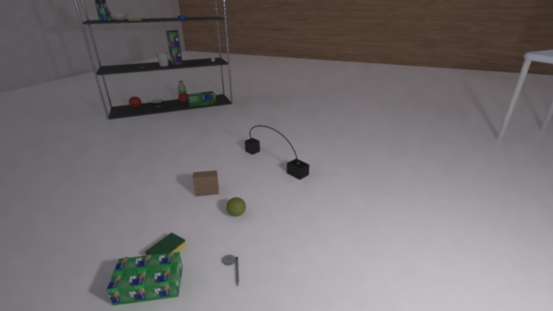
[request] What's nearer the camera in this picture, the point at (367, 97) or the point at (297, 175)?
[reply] The point at (297, 175).
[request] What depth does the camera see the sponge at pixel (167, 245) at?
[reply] 0.94 meters.
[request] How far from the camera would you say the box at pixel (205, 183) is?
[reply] 1.20 meters.
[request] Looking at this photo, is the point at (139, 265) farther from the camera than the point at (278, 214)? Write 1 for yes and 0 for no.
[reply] 0
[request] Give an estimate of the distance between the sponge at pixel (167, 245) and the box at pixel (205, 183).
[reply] 0.31 meters.
